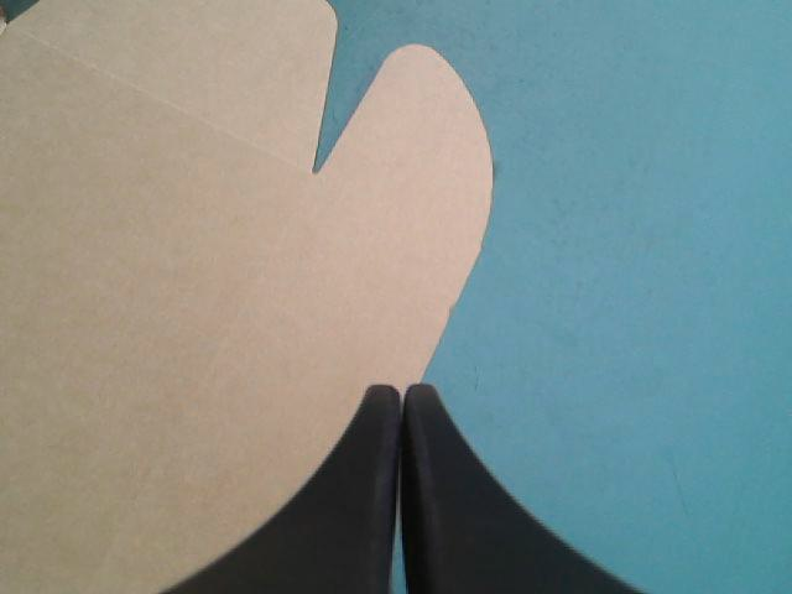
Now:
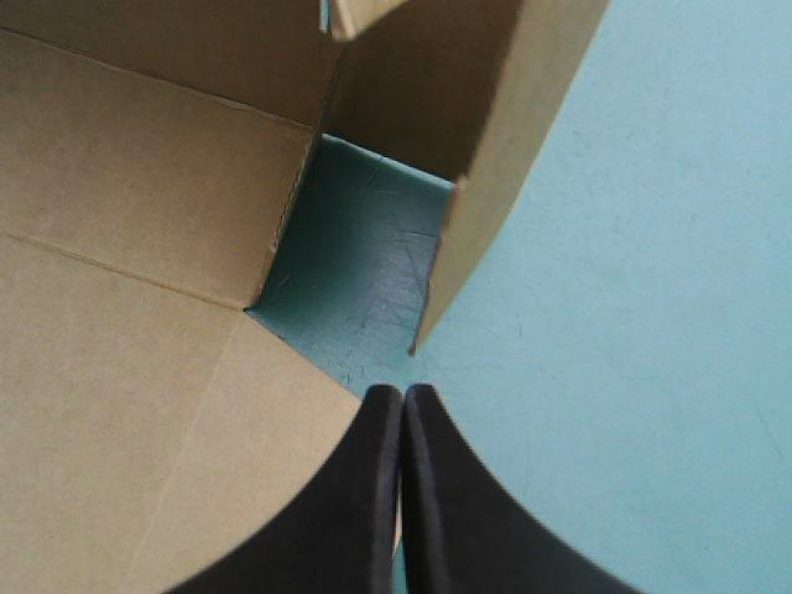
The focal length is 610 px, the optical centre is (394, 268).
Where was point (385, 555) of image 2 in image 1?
on the gripper
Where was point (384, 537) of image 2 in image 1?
on the gripper
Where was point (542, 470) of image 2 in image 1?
hidden
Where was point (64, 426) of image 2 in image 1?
[69, 435]
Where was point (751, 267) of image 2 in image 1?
[691, 342]
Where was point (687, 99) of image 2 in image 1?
[661, 175]
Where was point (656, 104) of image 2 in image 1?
[631, 177]
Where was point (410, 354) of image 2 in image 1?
hidden
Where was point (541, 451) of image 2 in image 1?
hidden
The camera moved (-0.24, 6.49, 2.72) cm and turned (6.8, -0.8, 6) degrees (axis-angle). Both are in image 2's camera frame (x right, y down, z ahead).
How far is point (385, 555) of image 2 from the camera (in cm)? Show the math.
Same point in image 1: it moves with the camera, so can't triangulate
Depth: about 6.6 cm
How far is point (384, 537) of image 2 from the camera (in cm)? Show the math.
Same point in image 1: it moves with the camera, so can't triangulate
Depth: about 7.0 cm
